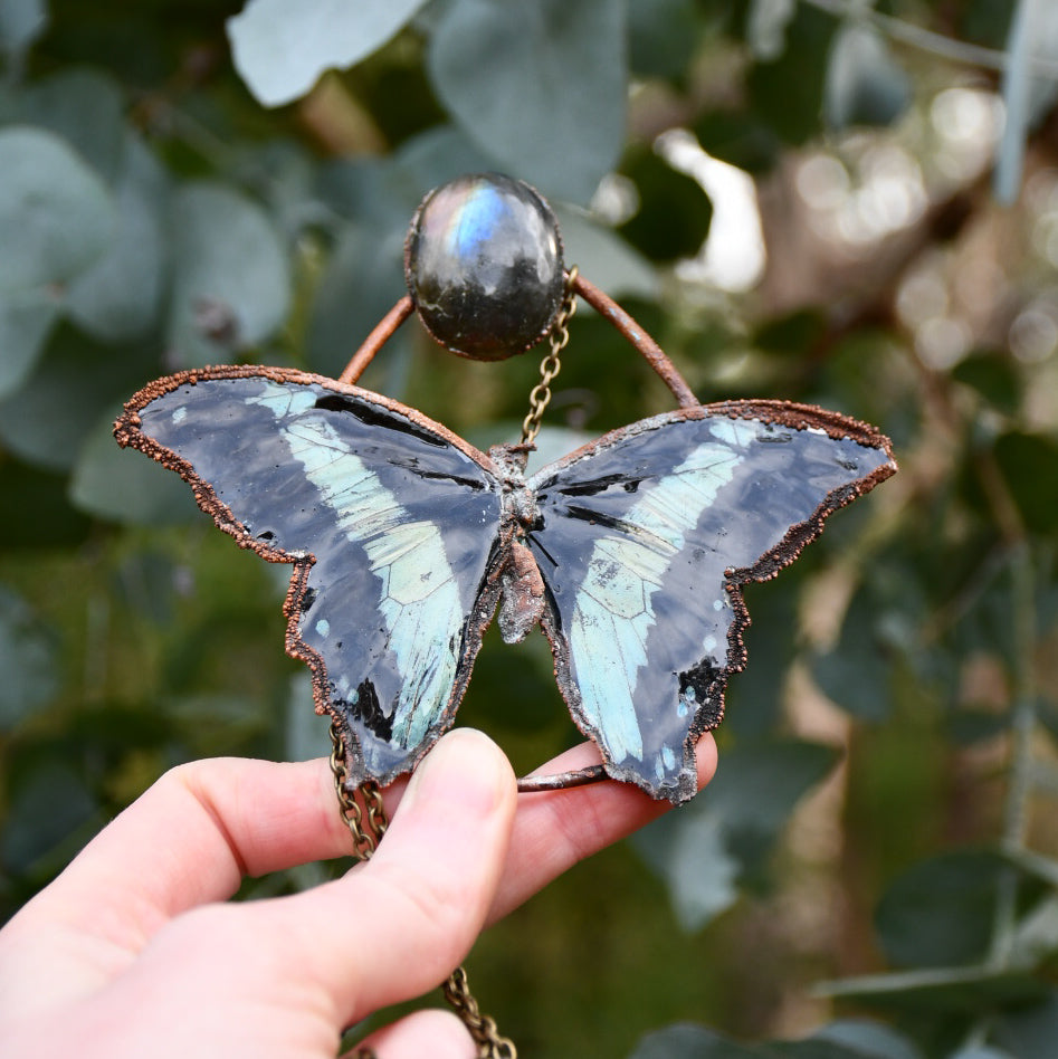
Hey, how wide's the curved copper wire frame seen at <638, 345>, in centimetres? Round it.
Around 5 cm, I'd say.
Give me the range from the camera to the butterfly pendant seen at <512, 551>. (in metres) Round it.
0.19 m, roughly.
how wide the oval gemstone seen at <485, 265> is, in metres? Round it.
I'd say 0.02 m.
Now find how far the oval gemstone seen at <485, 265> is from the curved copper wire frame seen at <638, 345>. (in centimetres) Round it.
About 2 cm, straight-line.
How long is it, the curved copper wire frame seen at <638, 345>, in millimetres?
Estimated 64 mm.
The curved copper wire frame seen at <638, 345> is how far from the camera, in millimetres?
198 mm.
